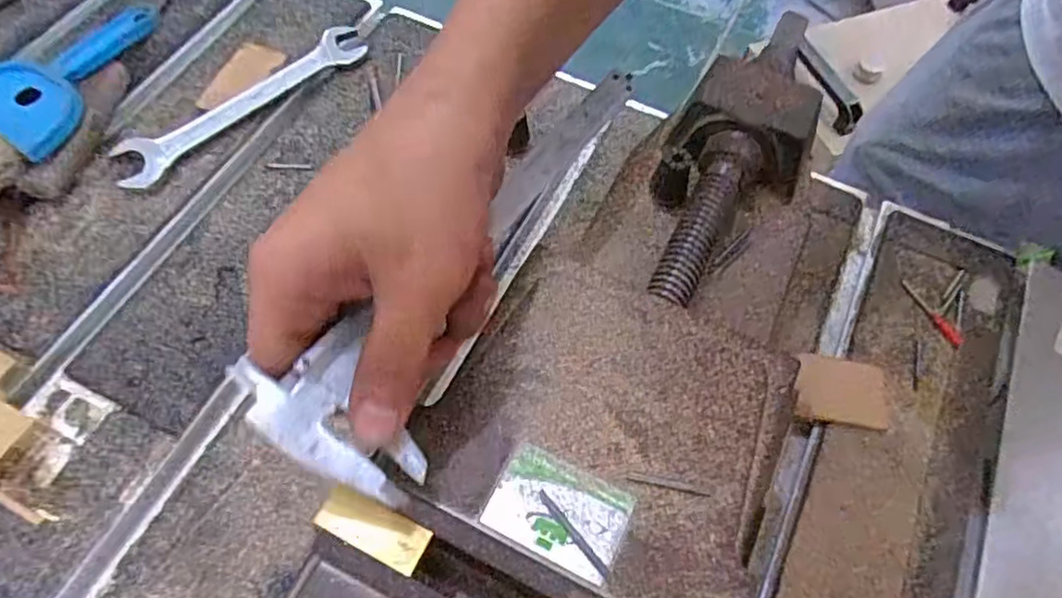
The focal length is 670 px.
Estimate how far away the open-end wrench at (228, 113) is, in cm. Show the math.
Edges: (117, 183), (369, 47)
Physical span across the view ≈ 20.2 cm
Span in pixels = sqrt((369 - 117)^2 + (183 - 47)^2) = 286 px
Depth = focal length * physical span / span in pixels = 670 * 20.2 / 286 = 47.3 cm
